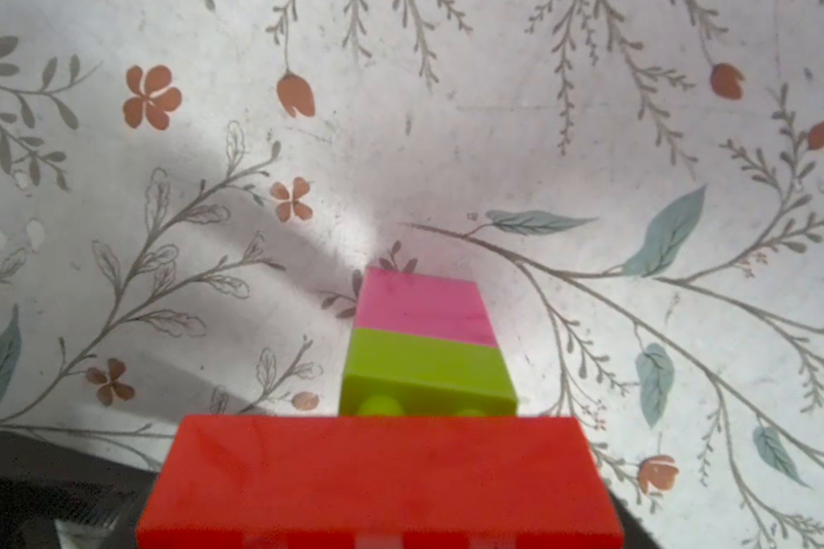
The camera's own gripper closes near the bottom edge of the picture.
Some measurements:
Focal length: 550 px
fingertip distance (the red oblong brick at pixel (381, 486)): 2.5cm
